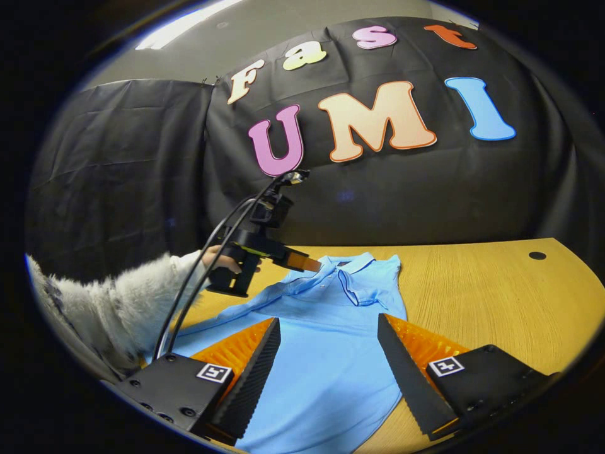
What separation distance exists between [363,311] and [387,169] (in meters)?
0.497

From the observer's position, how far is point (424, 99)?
43.3cm

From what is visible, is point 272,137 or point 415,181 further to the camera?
point 272,137

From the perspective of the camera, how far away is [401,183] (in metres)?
0.572

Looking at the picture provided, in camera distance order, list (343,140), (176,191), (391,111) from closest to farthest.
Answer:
(391,111) → (343,140) → (176,191)

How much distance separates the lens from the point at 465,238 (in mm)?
486

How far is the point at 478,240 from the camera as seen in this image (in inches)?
18.06

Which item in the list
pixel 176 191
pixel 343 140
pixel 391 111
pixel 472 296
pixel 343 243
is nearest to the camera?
pixel 472 296

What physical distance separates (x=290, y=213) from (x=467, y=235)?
0.692 meters

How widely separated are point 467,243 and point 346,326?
494mm

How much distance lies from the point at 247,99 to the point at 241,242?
3.055ft

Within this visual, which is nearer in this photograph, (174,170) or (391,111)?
(391,111)

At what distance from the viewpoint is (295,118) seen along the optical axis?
683 millimetres

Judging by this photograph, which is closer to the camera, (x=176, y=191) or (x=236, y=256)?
(x=236, y=256)

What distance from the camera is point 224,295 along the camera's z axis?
1.609 feet

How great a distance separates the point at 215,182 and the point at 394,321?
3.651 ft

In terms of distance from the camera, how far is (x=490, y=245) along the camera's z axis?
39.4 cm

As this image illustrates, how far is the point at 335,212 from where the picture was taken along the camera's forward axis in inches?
29.02

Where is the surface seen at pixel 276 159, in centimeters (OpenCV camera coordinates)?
(-11.2, -31.8, 78.9)

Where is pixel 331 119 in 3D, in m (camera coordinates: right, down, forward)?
(0.094, -0.448, 0.633)

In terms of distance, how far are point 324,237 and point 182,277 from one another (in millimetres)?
598

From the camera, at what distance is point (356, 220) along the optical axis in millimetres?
702

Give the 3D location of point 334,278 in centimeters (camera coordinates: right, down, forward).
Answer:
(7.8, 14.3, 47.2)
